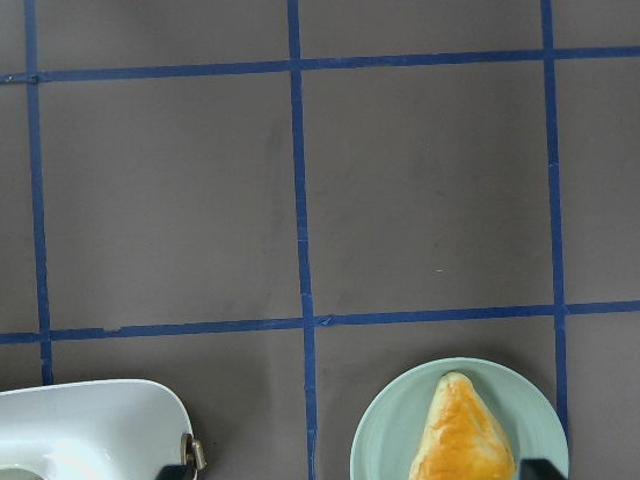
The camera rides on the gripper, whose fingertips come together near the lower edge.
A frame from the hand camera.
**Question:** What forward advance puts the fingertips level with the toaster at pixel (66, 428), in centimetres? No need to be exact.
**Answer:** Approximately 19 centimetres.

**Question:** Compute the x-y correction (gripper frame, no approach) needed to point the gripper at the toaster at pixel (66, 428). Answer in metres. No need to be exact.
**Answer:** Move the gripper 0.18 metres left and 0.06 metres down.

